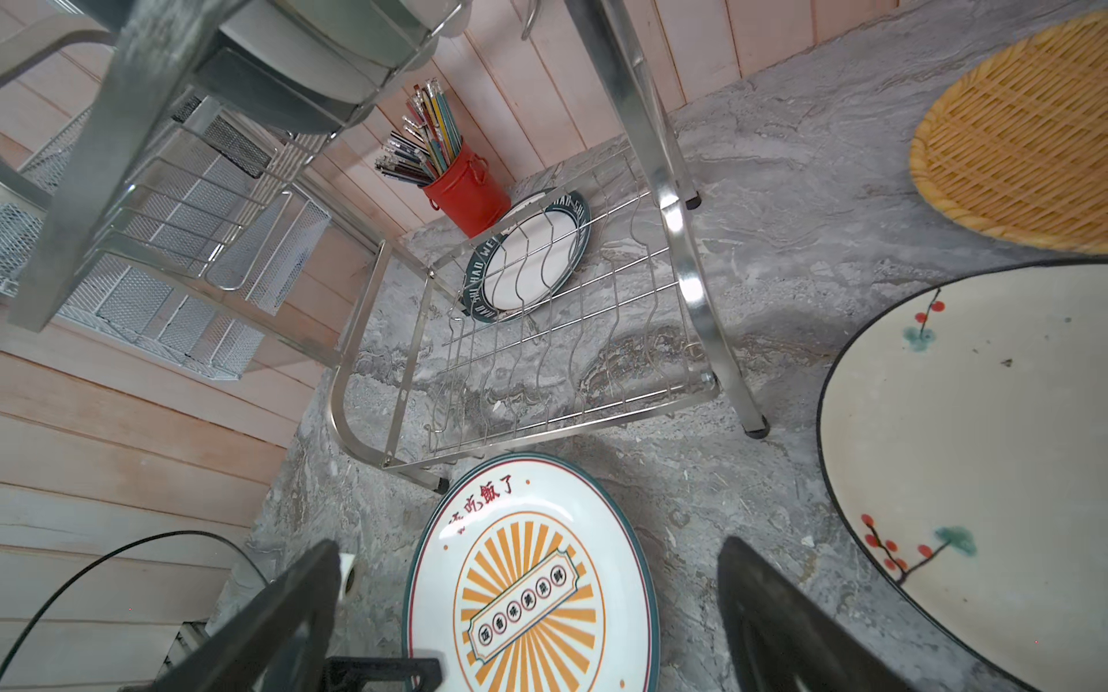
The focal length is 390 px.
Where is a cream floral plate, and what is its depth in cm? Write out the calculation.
Position in the image: (964, 405)
Edges: (963, 279), (963, 643)
Span in the image = 643 - 279 = 364 px
Physical span ≈ 17.9 cm
Distance = focal length · physical span / span in the image = 390 · 17.9 / 364 = 19.2 cm
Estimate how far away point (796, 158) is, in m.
0.354
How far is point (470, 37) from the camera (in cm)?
51.0
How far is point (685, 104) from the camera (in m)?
0.499
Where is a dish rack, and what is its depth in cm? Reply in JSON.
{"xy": [613, 352], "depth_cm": 37.0}
